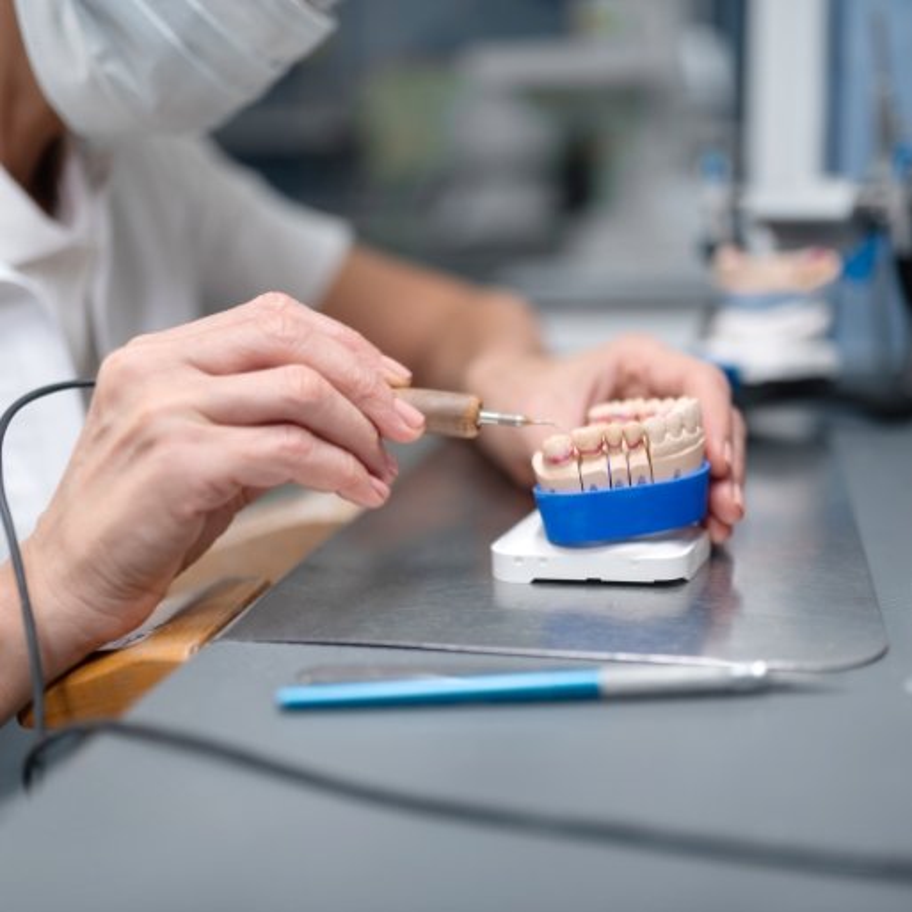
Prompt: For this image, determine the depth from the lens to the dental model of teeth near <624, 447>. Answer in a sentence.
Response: The distance between the lens and the dental model of teeth near <624, 447> is 613 millimeters.

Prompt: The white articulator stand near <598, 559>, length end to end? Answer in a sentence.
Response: The span of the white articulator stand near <598, 559> along its longest direction is 72 millimeters.

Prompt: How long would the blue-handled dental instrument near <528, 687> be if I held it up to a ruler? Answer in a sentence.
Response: The longest measurement of the blue-handled dental instrument near <528, 687> is around 139 millimeters.

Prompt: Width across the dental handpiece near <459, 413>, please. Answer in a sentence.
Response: The span of the dental handpiece near <459, 413> from edge to edge is 15 millimeters.

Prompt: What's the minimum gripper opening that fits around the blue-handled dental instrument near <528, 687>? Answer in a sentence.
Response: The width across the blue-handled dental instrument near <528, 687> works out to 8 millimeters.

